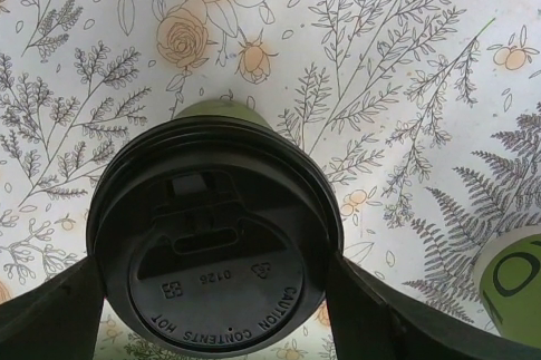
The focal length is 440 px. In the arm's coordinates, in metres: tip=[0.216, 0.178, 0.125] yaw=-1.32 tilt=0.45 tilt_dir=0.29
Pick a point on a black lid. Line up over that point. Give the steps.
Black lid: at (215, 224)
Spot straight below the gripper: (216, 263)
Error right in the image ≈ 0.000 m
Error up in the image ≈ 0.020 m
Image right, in the arm's axes = (cos(yaw), sin(yaw)) = (cos(-1.32), sin(-1.32)) = (0.248, -0.969)
Image up, in the arm's axes = (-sin(yaw), cos(yaw)) = (0.969, 0.248)
Move = error right * image right + error up * image up = 0.000 * (0.248, -0.969) + 0.020 * (0.969, 0.248) = (0.019, 0.005) m
Target = tip + move = (0.216, 0.178) + (0.019, 0.005) = (0.235, 0.183) m
Distance to move = sqrt(0.019^2 + 0.005^2) = 0.01965 m
Lined up before moving (within 0.02 m)? 0.01965 < 0.02, so yes
